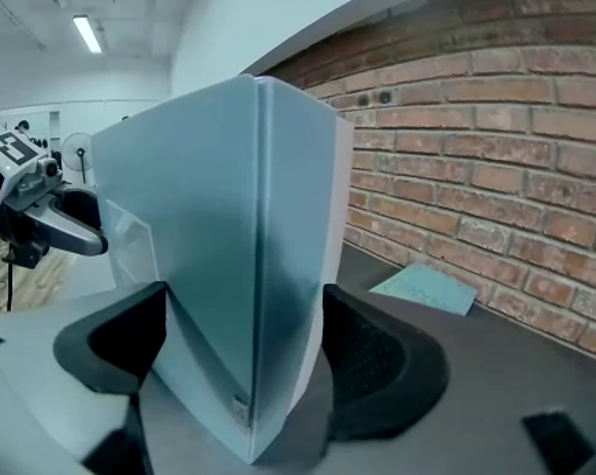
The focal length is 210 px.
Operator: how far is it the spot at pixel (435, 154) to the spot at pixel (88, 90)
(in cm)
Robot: 541.1
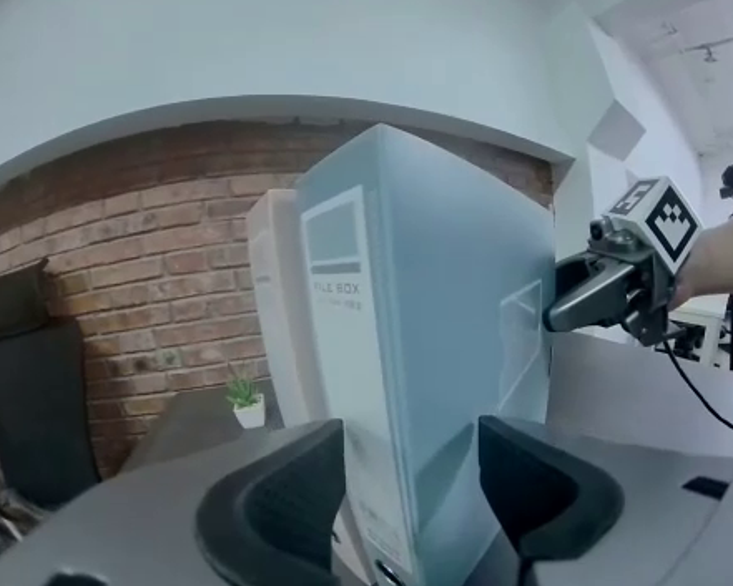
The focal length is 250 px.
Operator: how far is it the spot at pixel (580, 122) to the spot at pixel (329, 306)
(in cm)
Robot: 125.8
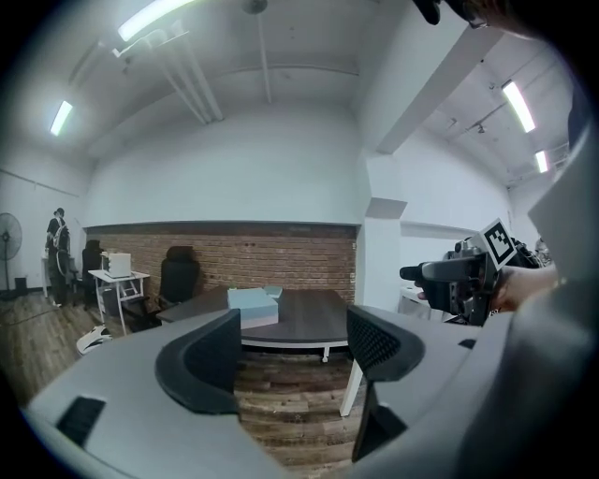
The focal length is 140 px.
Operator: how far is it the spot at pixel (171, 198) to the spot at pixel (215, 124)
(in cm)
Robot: 110.5
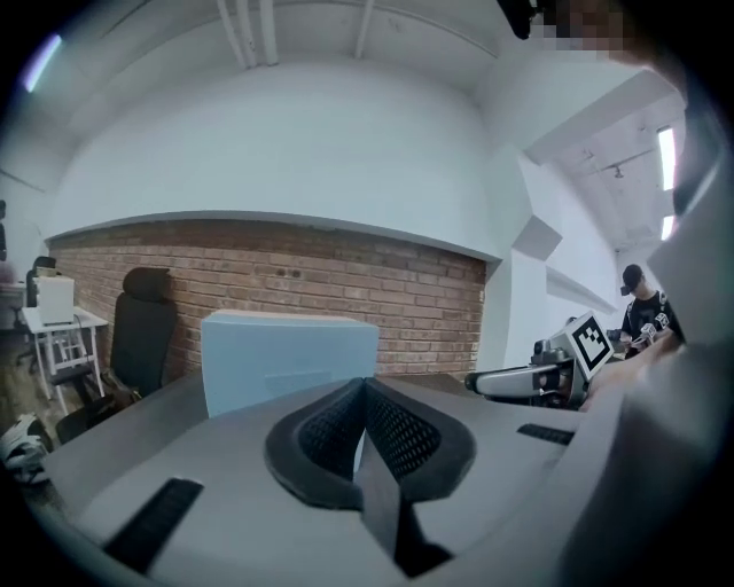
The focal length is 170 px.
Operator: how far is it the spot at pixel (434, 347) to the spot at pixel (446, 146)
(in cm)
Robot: 120.3
